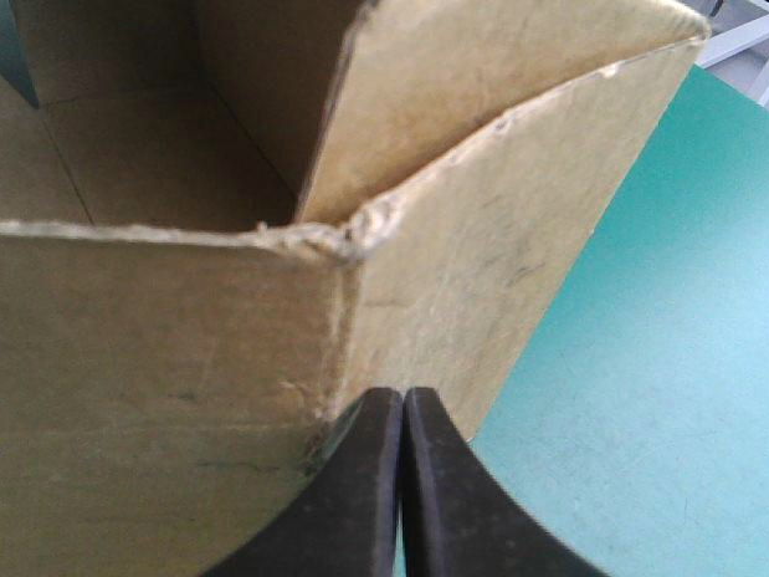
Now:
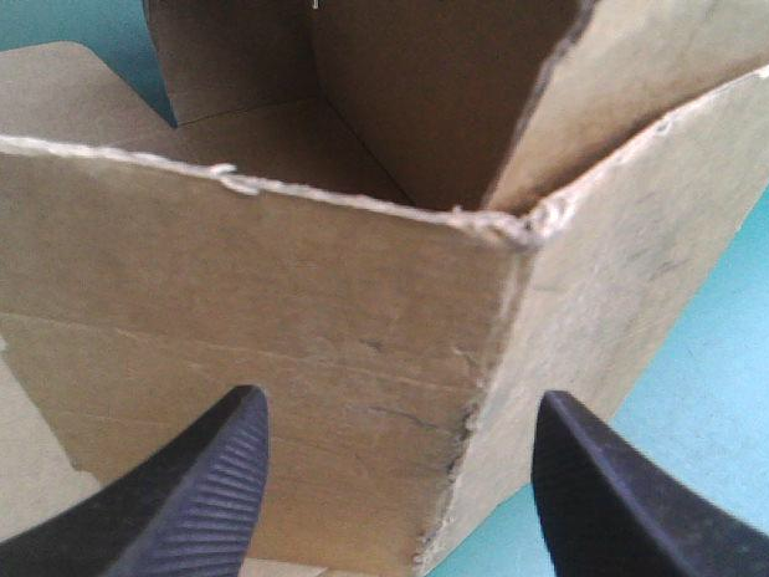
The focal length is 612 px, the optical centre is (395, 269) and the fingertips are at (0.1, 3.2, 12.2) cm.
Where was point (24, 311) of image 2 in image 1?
out of view
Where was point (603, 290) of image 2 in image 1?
[458, 299]
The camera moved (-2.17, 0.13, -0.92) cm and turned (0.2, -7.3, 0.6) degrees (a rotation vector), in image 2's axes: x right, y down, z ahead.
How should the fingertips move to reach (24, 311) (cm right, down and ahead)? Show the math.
Same point in image 1: out of view, so can't triangulate
Depth by eye ≈ 12.9 cm
Right of the camera = (x - centre x) × depth / focal length = (24 - 395) × 12.9 / 612 = -7.8 cm
Down from the camera = (y - centre y) × depth / focal length = (311 - 269) × 12.9 / 612 = 0.9 cm
From the fingertips = (right, down, depth) - fingertips = (-7.8, 0.9, 12.9) - (0.1, 3.2, 12.2) = (-7.9, -2.3, 0.7) cm
If I closed now, would that point be between the fingertips? no
